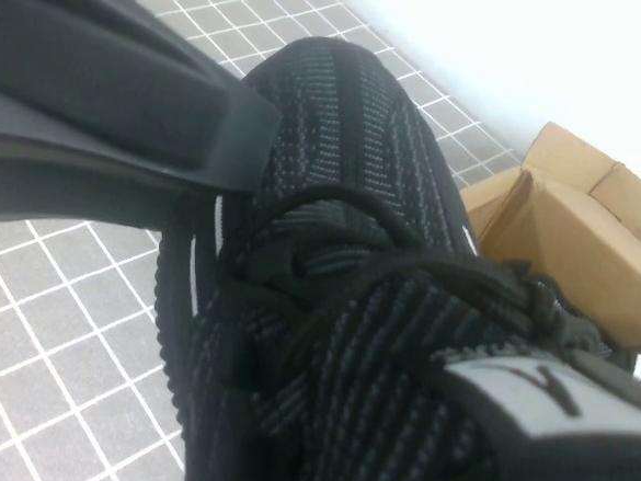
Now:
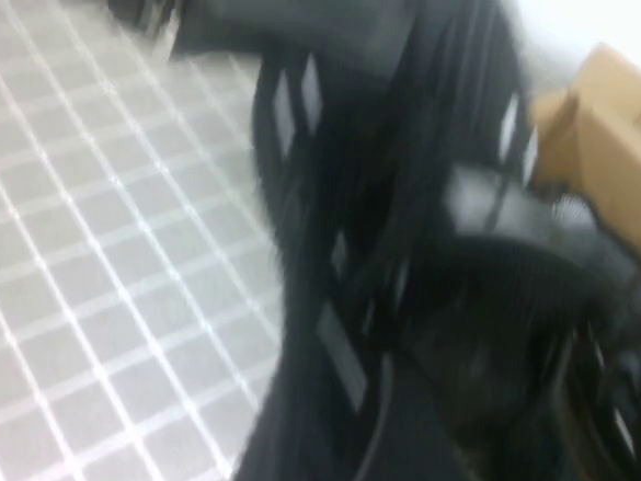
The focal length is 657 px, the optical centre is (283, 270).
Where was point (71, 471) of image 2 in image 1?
out of view
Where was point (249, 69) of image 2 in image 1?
hidden
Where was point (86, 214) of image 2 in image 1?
[35, 317]
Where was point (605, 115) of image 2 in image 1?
[558, 193]
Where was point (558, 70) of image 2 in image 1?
[509, 145]
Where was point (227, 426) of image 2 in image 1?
out of view
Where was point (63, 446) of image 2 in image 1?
out of view
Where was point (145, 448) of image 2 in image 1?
out of view
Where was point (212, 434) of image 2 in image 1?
out of view
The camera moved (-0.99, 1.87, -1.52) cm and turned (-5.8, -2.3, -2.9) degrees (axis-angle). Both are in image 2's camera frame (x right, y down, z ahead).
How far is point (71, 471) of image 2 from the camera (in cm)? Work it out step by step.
Match in image 1: out of view, so can't triangulate
Depth by eye ~ 39.6 cm
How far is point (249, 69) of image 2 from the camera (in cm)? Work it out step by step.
Match in image 1: hidden, so can't triangulate
Depth by eye ~ 62.2 cm
